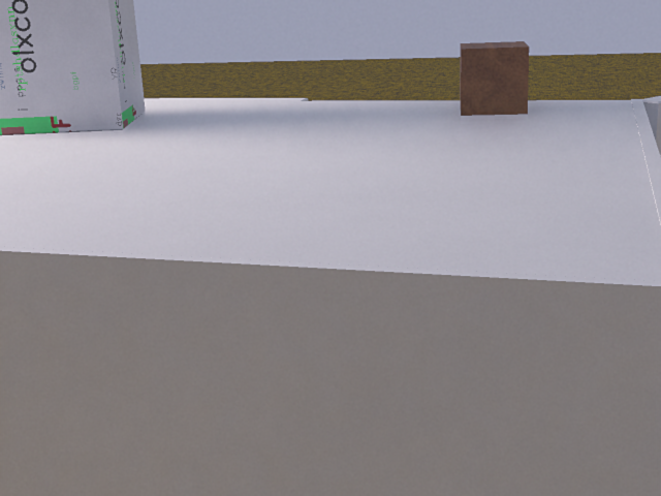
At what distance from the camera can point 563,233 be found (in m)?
0.265

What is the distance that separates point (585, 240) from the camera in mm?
257

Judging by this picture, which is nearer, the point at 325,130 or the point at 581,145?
the point at 581,145

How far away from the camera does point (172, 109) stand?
0.555 meters

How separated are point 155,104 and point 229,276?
13.85 inches

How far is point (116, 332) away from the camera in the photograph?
269 mm

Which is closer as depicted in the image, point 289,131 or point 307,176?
point 307,176

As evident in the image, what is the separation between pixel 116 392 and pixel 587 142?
0.786 ft

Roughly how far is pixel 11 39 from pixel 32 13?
1.8 cm

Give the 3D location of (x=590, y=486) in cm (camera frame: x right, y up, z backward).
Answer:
(7.2, -6.6, -24.0)

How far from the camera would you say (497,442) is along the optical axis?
0.800 feet

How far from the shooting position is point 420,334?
240 mm

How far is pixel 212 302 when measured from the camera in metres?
0.256

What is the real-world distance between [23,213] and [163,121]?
0.202 meters

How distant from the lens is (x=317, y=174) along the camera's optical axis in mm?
357

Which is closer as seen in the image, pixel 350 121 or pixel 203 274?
pixel 203 274

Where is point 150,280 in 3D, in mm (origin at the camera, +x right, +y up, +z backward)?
(-54, -10, -260)
